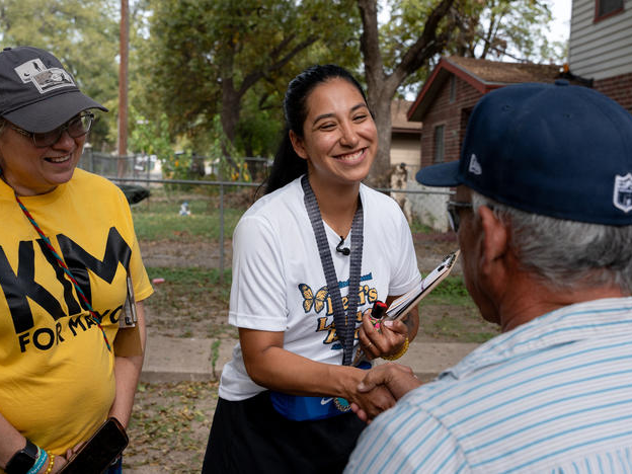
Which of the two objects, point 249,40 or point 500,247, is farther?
point 249,40

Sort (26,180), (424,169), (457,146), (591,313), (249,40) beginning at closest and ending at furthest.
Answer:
(591,313) < (424,169) < (26,180) < (457,146) < (249,40)

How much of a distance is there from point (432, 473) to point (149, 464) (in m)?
3.35

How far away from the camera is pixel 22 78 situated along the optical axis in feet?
6.39

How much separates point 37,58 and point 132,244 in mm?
723

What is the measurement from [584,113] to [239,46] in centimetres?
2681

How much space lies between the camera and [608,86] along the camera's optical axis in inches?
510

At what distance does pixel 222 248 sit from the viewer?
8.48m

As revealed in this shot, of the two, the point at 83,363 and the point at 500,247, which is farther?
the point at 83,363

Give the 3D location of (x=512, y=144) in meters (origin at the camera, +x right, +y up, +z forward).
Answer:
(0.36, 0.17, 1.12)

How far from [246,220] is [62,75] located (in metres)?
0.81

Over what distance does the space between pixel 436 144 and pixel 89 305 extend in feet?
63.9

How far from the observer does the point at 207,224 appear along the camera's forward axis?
10.5 meters

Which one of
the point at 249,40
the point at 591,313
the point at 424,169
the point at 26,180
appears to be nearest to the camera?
the point at 591,313

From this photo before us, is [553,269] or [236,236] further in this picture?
[236,236]

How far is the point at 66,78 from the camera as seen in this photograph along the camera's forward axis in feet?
6.93

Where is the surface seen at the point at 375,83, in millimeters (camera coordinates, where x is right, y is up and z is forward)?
(1415, 3665, 14512)

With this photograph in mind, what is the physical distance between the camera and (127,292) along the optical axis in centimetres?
225

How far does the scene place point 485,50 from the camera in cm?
2918

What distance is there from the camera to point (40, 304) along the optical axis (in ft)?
6.18

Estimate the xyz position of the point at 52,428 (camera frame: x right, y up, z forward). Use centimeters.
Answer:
(-87, -63, 199)

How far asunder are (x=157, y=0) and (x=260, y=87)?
7.37 metres

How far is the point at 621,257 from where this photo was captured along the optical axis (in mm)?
1151
